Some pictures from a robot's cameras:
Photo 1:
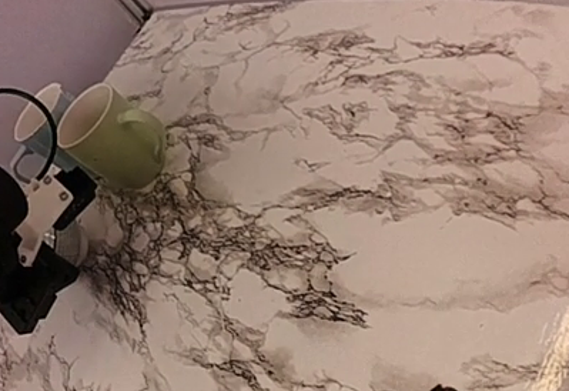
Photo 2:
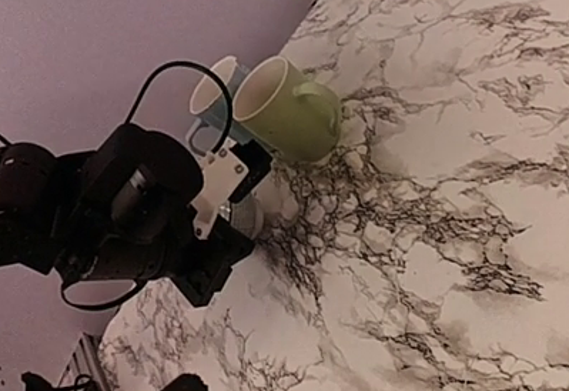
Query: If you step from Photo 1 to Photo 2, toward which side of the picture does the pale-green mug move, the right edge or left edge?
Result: Right edge.
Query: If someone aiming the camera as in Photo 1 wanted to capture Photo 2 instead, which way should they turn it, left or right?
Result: Left.
